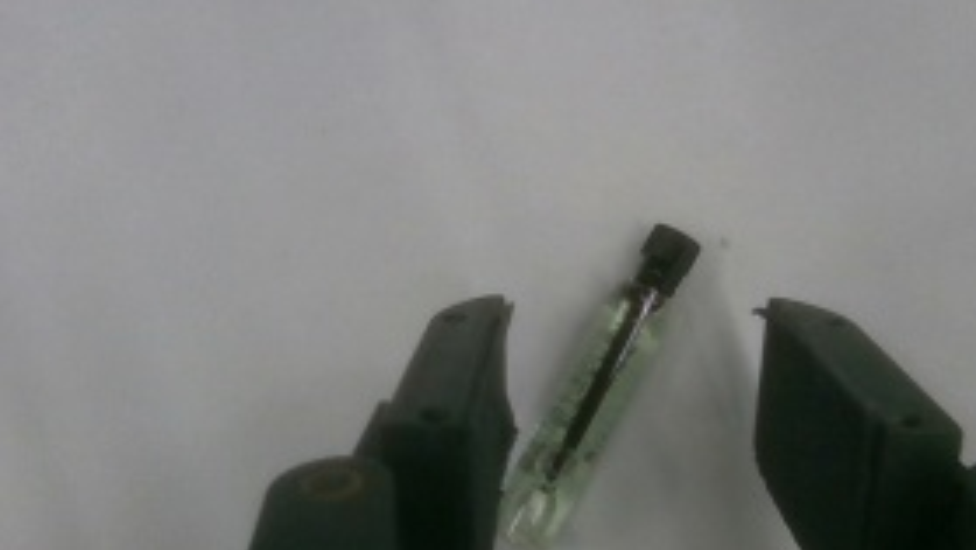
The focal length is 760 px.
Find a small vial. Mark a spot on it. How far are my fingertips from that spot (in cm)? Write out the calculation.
Where the fingertips would meet: at (625, 349), depth: about 11.2 cm
Small vial: at (547, 481), depth: about 11.7 cm
Forward = object depth - fingertip depth = 11.7 - 11.2 = 0.5 cm
Right of the fingertips: about -1.2 cm
Down from the fingertips: about 2.1 cm
Distance = sqrt(forward^2 + right^2 + down^2) = sqrt(0.5^2 + (-1.2)^2 + 2.1^2) = 2.5 cm
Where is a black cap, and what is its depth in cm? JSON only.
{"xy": [673, 250], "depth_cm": 11.6}
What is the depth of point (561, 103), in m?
0.123
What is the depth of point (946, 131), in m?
0.121
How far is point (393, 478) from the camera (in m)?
0.068
